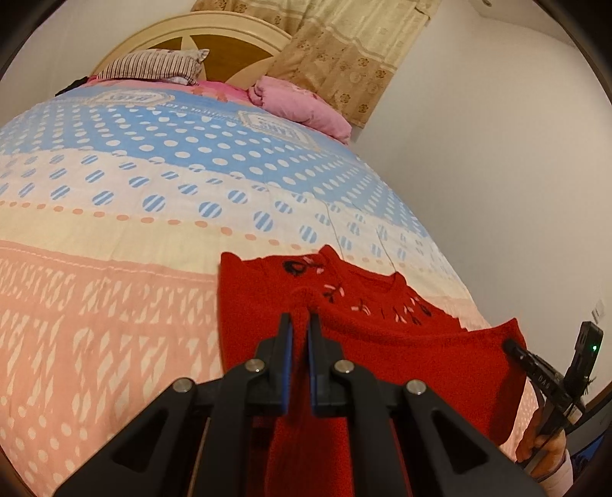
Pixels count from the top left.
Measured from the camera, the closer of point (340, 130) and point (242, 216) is point (242, 216).
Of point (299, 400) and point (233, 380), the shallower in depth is point (233, 380).
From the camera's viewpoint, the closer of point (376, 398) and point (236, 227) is point (376, 398).
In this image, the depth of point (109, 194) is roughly two hundred fifteen millimetres.
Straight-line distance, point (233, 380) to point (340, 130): one thousand three hundred six millimetres.
